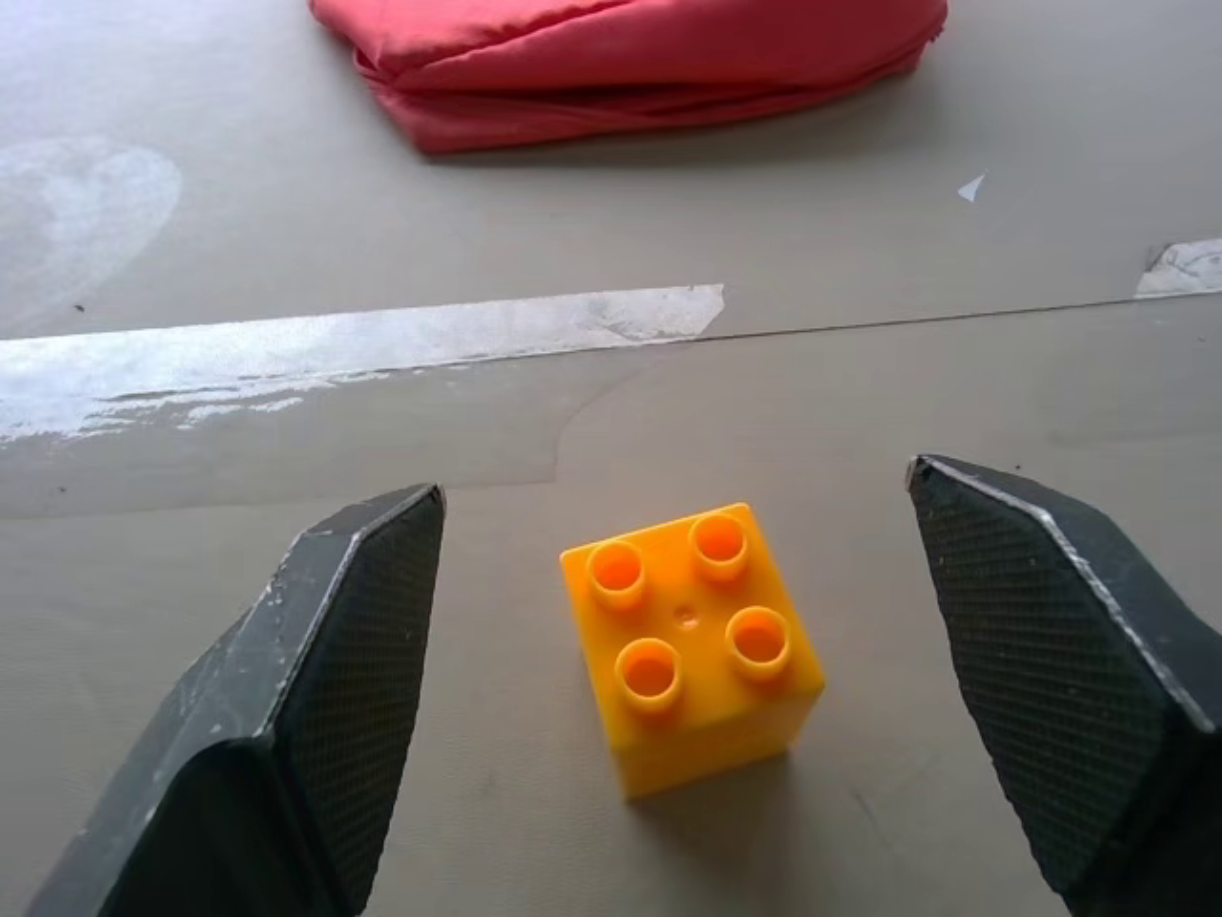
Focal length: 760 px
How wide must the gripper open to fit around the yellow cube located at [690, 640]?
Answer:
It's about 2.9 centimetres across.
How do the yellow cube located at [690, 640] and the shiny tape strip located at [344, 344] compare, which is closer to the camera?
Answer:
That's the yellow cube.
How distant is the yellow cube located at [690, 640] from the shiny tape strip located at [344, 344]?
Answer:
~12.6 centimetres
